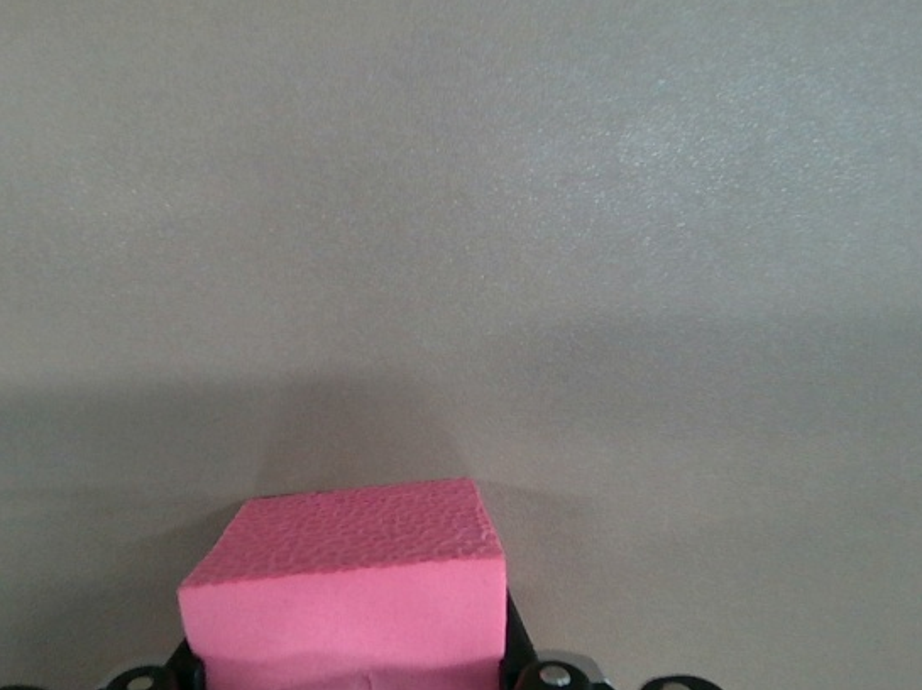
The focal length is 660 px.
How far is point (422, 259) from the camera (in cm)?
16.6
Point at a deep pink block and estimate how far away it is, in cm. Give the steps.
Location: (344, 609)
Edge pixels: (185, 628), (503, 628)
Apparent size = 503 - 185 = 318 px
Actual size ≈ 5.7 cm
Depth = focal length × actual size / apparent size = 660 × 5.7 / 318 = 11.8 cm
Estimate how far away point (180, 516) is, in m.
0.176
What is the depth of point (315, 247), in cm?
16.5
